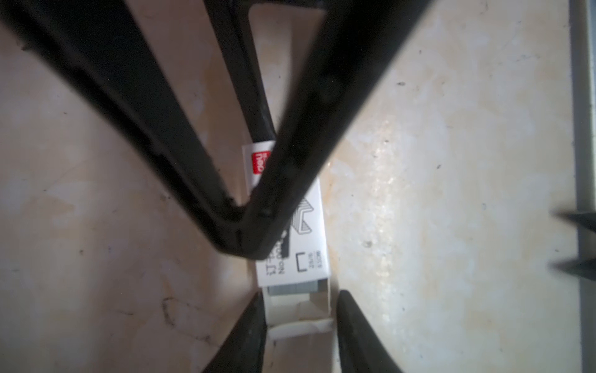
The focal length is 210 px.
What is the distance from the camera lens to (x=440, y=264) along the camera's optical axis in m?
0.102

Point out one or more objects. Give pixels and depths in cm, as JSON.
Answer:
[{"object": "tray", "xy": [290, 310], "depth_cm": 9.4}, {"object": "sleeve", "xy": [318, 207], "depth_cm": 8.5}, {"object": "grey staples", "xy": [292, 287], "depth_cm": 9.3}]

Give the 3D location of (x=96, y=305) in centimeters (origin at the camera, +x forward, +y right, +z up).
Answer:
(9.7, -9.5, -5.2)

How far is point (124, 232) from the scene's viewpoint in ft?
0.322

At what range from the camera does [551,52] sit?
0.108 m

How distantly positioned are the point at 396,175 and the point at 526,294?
3.31 inches

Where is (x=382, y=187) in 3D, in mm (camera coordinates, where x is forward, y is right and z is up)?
(103, 39, -2)

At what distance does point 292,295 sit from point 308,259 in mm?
22

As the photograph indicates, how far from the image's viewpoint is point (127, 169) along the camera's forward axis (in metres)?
0.099

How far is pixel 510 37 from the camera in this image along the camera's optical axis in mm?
108

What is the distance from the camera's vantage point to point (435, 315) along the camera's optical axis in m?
0.101

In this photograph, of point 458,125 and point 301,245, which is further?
point 458,125

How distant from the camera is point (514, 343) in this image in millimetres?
102

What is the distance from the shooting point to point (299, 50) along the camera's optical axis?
0.103 m

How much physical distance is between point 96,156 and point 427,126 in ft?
0.526

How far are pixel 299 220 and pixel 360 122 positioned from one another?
55mm
